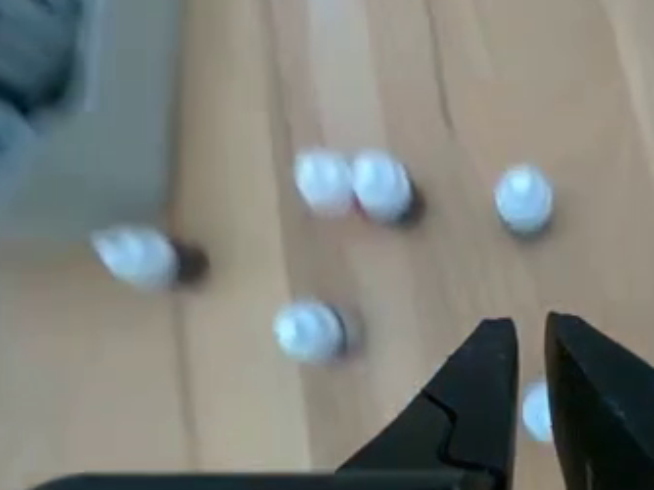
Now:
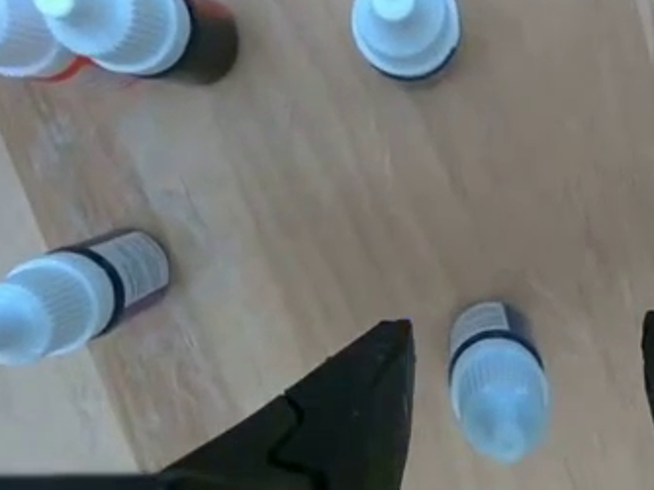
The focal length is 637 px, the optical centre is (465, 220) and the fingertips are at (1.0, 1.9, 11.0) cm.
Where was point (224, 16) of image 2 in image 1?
[422, 196]
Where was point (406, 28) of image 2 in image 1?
[525, 199]
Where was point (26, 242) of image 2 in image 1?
[281, 308]
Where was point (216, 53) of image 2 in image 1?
[416, 214]
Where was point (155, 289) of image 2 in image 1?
[351, 344]
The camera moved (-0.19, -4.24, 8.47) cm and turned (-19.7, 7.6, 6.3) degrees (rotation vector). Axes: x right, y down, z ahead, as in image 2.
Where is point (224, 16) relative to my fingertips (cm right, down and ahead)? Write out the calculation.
Same point in image 1: (422, 196)
Lens distortion: small
With the camera's turn undone = (422, 196) rotated by (19.7, -7.6, -6.3) degrees = (313, -28)
Parallax in x = 313 - 224 = 89 px
Pixels from centre = 313 - 465 = -152 px
Depth = (focal length * move right - pixels from centre * move ahead) / parallax = (637 * (-0.19) - (-152) * 8.47) / 89 = (-121.03 - (-1287.44)) / 89 = 1166.41 / 89 = 13.1 cm
Right of the camera = (x - centre x) * depth / focal length = (224 - 465) * 13.1 / 637 = -5.0 cm
Down from the camera = (y - centre y) * depth / focal length = (16 - 220) * 13.1 / 637 = -4.2 cm
Offset = (right, down, depth) - fingertips = (-5.0, -4.2, 13.1) - (1.0, 1.9, 11.0) = (-6.0, -6.1, 2.1) cm
If I closed now, would that point be between the fingertips? no
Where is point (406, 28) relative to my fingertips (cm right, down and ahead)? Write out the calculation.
Same point in image 1: (525, 199)
Lens distortion: small
With the camera's turn undone = (525, 199) rotated by (19.7, -7.6, -6.3) degrees = (425, -34)
Parallax in y = -34 - 28 = -62 px
Pixels from centre = -34 - 220 = -254 px
Depth = (focal length * move down - pixels from centre * move ahead) / parallax = (637 * (-4.24) - (-254) * 8.47) / (-62) = (-2700.88 - (-2151.38)) / (-62) = -549.5 / (-62) = 8.9 cm
Right of the camera = (x - centre x) * depth / focal length = (406 - 465) * 8.9 / 637 = -0.8 cm
Down from the camera = (y - centre y) * depth / focal length = (28 - 220) * 8.9 / 637 = -2.7 cm
Offset = (right, down, depth) - fingertips = (-0.8, -2.7, 8.9) - (1.0, 1.9, 11.0) = (-1.8, -4.6, -2.1) cm
If I closed now, would that point be between the fingertips? no
